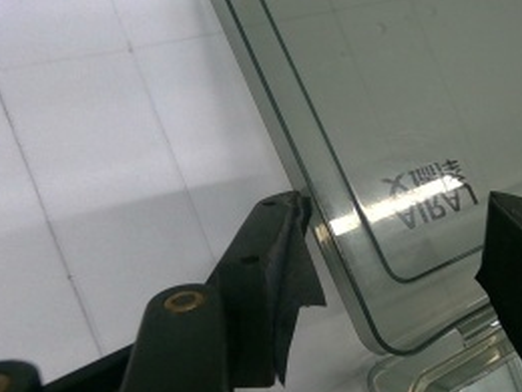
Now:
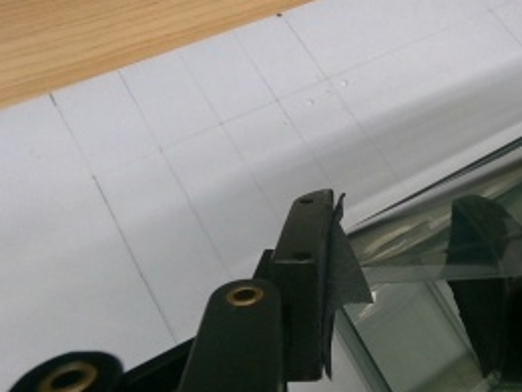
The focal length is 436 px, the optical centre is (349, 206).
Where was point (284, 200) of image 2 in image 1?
[325, 181]
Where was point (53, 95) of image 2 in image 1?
out of view
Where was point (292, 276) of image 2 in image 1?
on the gripper
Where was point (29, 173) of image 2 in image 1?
out of view
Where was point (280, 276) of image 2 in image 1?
on the gripper
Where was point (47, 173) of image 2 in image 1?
out of view
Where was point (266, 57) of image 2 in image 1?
out of view
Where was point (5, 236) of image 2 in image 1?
out of view
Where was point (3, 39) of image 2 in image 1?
out of view
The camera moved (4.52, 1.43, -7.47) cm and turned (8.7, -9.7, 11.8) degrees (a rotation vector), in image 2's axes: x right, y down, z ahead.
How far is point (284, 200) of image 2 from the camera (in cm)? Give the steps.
Match in image 1: (325, 181)
Lens distortion: small
With the camera's turn undone = (325, 181) rotated by (-8.7, 9.7, -11.8) degrees = (401, 245)
Shift in x = 401 - 284 = 117 px
Pixels from centre = 401 - 349 = 52 px
Depth = (focal length × move right - pixels from centre × move ahead) / shift = (436 × 4.52 - 52 × (-7.47)) / 117 = (1970.72 - (-388.44)) / 117 = 2359.16 / 117 = 20.2 cm
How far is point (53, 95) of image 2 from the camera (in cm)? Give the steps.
Match in image 1: out of view, so can't triangulate
Depth ≈ 20.0 cm
